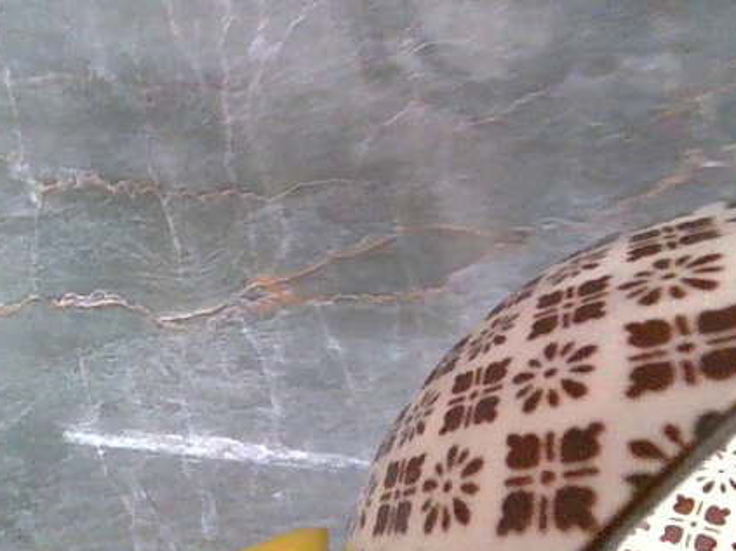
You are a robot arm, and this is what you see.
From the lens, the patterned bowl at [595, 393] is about 4.8cm away.
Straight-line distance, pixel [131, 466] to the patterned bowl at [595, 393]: 14.6cm.
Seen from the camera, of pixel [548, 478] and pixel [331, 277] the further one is pixel [331, 277].
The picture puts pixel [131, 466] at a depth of 16.8cm.
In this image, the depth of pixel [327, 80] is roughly 16.1cm.
